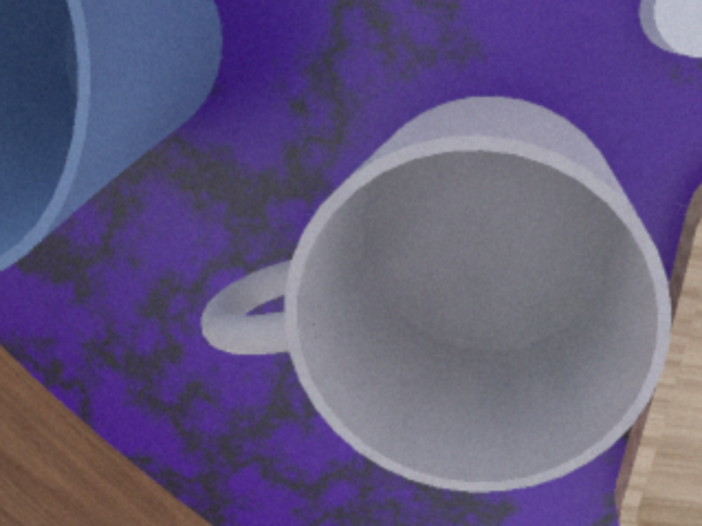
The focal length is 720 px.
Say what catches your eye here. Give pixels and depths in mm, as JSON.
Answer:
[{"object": "mug", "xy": [469, 302], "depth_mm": 235}, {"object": "cylinder", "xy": [692, 14], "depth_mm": 171}]

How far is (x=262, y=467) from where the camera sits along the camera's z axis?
28.2 centimetres

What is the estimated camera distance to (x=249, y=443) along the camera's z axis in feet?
0.92

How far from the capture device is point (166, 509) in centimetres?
72.0

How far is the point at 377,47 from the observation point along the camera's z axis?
8.61 inches

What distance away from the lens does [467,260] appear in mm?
231

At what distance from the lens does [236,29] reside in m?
0.23
